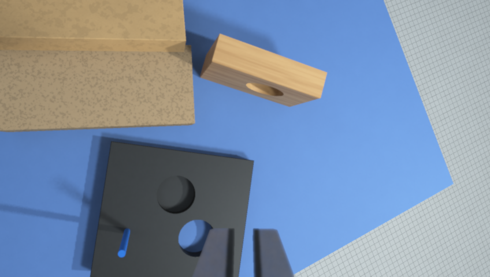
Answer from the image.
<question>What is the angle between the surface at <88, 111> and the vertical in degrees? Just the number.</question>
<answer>90</answer>
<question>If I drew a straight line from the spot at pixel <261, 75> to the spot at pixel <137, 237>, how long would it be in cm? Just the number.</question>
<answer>15</answer>
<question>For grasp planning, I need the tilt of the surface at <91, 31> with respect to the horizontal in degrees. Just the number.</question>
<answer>14</answer>
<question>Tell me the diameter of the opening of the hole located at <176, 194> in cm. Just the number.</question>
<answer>3</answer>
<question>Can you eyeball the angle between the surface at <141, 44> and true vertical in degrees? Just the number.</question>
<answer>14</answer>
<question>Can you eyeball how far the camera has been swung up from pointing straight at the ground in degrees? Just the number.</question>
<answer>15</answer>
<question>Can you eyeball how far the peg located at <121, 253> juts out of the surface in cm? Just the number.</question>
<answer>6</answer>
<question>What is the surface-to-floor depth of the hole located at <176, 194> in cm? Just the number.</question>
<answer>1</answer>
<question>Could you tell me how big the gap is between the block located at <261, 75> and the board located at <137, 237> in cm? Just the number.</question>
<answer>6</answer>
